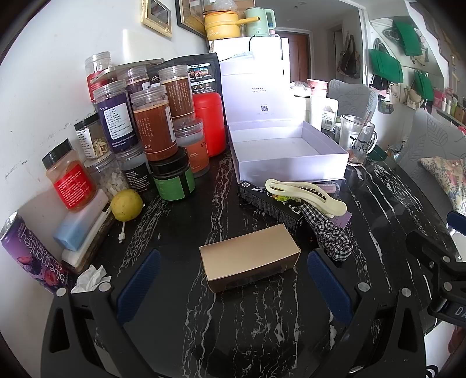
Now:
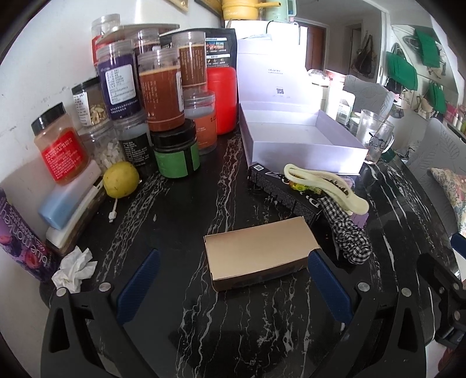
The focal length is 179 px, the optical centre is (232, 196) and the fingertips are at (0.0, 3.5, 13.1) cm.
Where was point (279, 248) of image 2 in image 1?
[263, 252]
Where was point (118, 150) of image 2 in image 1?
[122, 179]
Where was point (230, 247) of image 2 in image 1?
[222, 253]
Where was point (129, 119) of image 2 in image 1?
[129, 152]
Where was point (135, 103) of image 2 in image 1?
[132, 137]
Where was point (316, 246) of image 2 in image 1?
[296, 248]
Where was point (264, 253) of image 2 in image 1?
[252, 256]
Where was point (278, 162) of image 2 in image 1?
[264, 178]
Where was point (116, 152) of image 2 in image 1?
[120, 180]
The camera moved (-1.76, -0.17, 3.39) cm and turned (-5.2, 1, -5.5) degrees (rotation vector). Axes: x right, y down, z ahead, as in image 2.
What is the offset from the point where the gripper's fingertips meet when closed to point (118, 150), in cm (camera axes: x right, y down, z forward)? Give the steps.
Match in image 1: (122, 179)
Lens distortion: too large to triangulate
Estimated depth ≈ 24.8 cm
Right of the camera ≈ -18.9 cm
Down from the camera ≈ -7.7 cm
Offset = (right, down, depth) - fingertips = (-18.9, -7.7, 24.8) - (0.0, 3.5, 13.1) = (-18.9, -11.2, 11.7) cm
Between the fingers? no
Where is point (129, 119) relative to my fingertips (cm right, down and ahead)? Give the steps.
Match in image 1: (129, 152)
Lens distortion: too large to triangulate
Estimated depth ≈ 21.0 cm
Right of the camera ≈ -14.8 cm
Down from the camera ≈ -11.2 cm
Offset = (right, down, depth) - fingertips = (-14.8, -11.2, 21.0) - (0.0, 3.5, 13.1) = (-14.8, -14.7, 7.9) cm
Between the fingers? no
